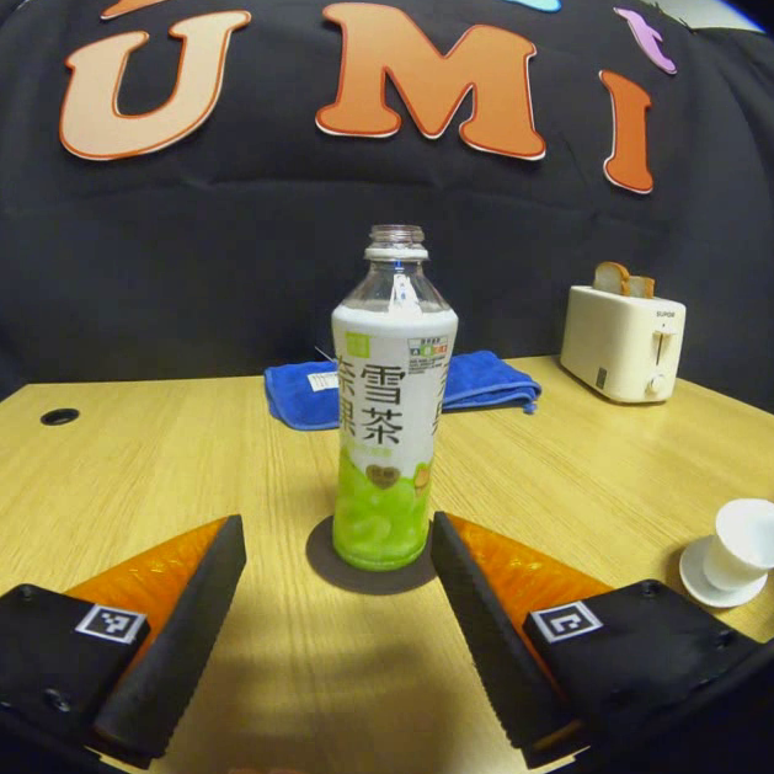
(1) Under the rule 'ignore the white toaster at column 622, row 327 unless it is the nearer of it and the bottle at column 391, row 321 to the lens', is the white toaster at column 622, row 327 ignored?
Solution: yes
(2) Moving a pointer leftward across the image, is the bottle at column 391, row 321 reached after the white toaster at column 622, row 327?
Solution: yes
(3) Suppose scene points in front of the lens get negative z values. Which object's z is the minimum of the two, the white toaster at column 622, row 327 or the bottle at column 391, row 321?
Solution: the white toaster
